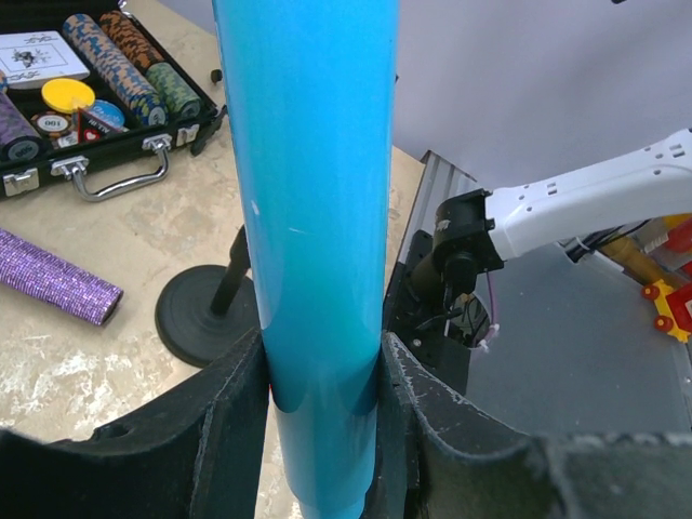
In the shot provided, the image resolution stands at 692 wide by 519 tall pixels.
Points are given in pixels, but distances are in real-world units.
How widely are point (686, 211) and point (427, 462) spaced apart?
46.0 centimetres

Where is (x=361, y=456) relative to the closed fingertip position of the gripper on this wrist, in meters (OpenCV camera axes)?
(0.012, 0.036, -0.004)

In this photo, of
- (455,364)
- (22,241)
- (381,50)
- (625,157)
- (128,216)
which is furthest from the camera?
(455,364)

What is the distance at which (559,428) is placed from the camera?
564mm

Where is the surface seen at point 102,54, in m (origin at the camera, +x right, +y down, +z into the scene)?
(-0.282, -0.237, 0.536)

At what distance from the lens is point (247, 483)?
0.11 m

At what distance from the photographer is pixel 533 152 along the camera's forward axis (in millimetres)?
737

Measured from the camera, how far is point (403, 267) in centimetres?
61.0

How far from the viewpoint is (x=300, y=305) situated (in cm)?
10.5

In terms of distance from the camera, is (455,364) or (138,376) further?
(455,364)

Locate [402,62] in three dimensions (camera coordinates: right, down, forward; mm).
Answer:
(86, -298, 702)

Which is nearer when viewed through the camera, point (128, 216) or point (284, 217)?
point (284, 217)

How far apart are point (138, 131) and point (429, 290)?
36.8 centimetres

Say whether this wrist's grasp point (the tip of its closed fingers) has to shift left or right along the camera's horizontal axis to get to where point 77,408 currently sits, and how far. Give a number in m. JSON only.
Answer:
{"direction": "left", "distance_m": 0.206}

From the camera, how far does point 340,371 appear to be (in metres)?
0.12

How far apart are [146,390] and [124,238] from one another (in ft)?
0.53

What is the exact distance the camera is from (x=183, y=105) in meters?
0.55

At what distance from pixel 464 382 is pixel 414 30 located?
1.605ft

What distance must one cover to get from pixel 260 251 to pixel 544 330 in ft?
2.09

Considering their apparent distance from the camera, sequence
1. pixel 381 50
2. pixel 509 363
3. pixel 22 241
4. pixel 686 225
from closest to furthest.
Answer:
pixel 381 50
pixel 22 241
pixel 509 363
pixel 686 225

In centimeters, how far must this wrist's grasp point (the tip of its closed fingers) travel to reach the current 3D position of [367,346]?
3.2

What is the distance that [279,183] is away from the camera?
0.295 ft

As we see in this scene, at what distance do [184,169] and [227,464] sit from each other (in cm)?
51.3

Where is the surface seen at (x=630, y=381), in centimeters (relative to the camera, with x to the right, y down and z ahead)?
(42.0, 17.9, 67.5)

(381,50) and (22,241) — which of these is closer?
(381,50)

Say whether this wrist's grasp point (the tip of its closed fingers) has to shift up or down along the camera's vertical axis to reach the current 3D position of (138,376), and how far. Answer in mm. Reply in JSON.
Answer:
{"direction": "down", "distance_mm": 76}

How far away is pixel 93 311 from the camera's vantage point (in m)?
0.39
